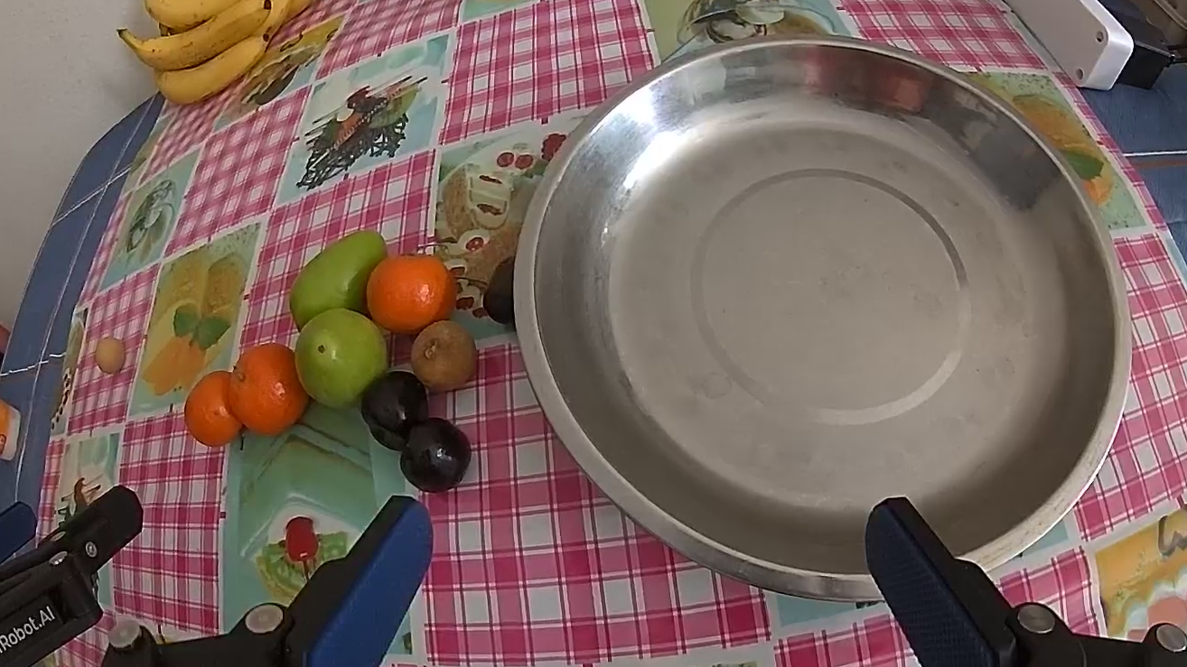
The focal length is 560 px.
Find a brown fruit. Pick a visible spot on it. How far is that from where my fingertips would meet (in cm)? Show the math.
Where the fingertips would meet: at (650, 501), depth ≈ 12.9 cm
Brown fruit: at (444, 353), depth ≈ 19.8 cm
Ahead = object depth - fingertip depth = 19.8 - 12.9 = 6.9 cm
Right of the fingertips ≈ -7.6 cm
Down from the fingertips ≈ -3.5 cm
Distance = sqrt(ahead^2 + right^2 + down^2) = sqrt(6.9^2 + (-7.6)^2 + (-3.5)^2) = 10.8 cm
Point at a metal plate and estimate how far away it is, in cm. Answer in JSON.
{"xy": [810, 284], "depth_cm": 21.2}
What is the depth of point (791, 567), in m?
0.142
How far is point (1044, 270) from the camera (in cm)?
19.0
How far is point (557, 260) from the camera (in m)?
0.205
